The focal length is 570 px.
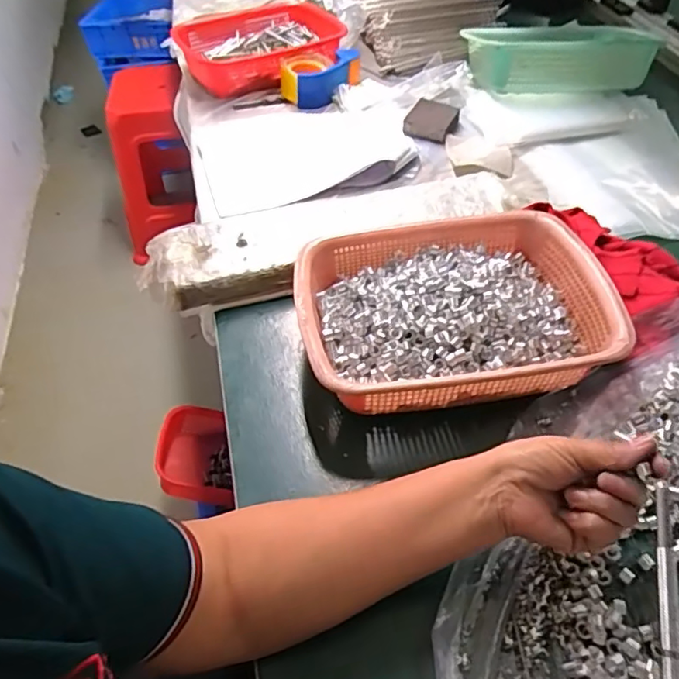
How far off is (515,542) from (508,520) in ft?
0.195

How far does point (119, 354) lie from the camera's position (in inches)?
62.76

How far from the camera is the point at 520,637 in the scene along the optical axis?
40.5 centimetres

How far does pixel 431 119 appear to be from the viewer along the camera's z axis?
878mm

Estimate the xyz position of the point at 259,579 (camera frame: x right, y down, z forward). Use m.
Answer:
(-0.053, 0.157, 0.373)

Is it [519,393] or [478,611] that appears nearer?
[478,611]

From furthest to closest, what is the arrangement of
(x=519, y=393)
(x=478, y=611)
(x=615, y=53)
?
(x=615, y=53)
(x=519, y=393)
(x=478, y=611)

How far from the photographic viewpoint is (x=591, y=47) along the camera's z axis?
33.97 inches

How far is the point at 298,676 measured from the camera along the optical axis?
39.3cm

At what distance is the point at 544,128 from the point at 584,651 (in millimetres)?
726

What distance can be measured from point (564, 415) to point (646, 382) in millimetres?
83

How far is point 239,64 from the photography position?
0.926 m

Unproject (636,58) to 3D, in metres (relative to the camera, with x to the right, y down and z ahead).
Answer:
(0.453, -0.428, 0.867)

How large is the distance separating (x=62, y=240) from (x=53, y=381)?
18.89 inches

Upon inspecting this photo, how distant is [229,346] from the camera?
0.602 metres

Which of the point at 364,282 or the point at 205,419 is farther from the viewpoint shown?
the point at 205,419

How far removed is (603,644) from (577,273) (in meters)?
0.340

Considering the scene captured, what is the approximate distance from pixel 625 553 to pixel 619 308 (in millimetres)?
213

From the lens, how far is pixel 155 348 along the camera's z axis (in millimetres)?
1581

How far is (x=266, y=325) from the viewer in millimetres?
622

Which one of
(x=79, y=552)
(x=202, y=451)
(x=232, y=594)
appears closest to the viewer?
(x=79, y=552)

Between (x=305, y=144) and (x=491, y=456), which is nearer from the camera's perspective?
(x=491, y=456)

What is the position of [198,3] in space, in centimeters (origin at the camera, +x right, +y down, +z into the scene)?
(-31.1, -73.8, 124.9)
